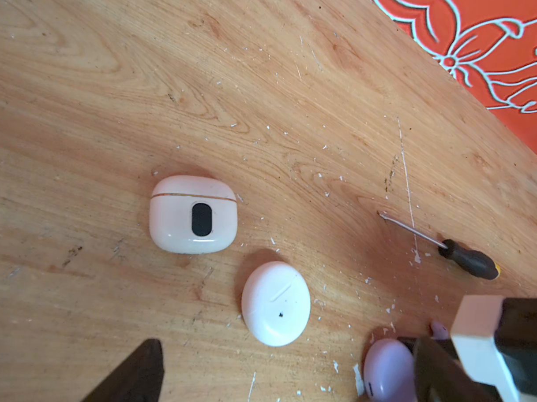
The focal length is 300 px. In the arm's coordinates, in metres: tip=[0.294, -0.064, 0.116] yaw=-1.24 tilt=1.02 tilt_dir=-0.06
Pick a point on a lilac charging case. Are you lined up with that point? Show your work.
Lilac charging case: at (388, 363)
Where the gripper would land, going straight down: (185, 346)
Gap right in the image ≈ 0.149 m
Gap up in the image ≈ -0.014 m
Image right, in the arm's axes = (cos(yaw), sin(yaw)) = (cos(-1.24), sin(-1.24)) = (0.325, -0.946)
Image up, in the arm's axes = (-sin(yaw), cos(yaw)) = (0.946, 0.325)
Move = gap right × image right + gap up × image up = 0.149 × (0.325, -0.946) + (-0.014) × (0.946, 0.325) = (0.035, -0.146) m
New position = tip + move = (0.294, -0.064) + (0.035, -0.146) = (0.329, -0.210) m
Length of the move = √(0.035² + (-0.146)²) = 0.150 m
Lined up (within 0.02 m)? 0.150 ≥ 0.02, so no
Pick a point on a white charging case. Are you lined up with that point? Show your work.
White charging case: at (191, 203)
Where the gripper would land, going straight down: (185, 346)
Gap right in the image ≈ -0.014 m, after correcting for the viewing angle (in raw pixels, the point is right of the landing spot)
Gap up in the image ≈ 0.073 m
Image right, in the arm's axes = (cos(yaw), sin(yaw)) = (cos(-1.24), sin(-1.24)) = (0.325, -0.946)
Image up, in the arm's axes = (-sin(yaw), cos(yaw)) = (0.946, 0.325)
Move = gap right × image right + gap up × image up = -0.014 × (0.325, -0.946) + 0.073 × (0.946, 0.325) = (0.065, 0.037) m
New position = tip + move = (0.294, -0.064) + (0.065, 0.037) = (0.359, -0.027) m
Length of the move = √(0.065² + 0.037²) = 0.075 m
Lined up (within 0.02 m)? 0.075 ≥ 0.02, so no
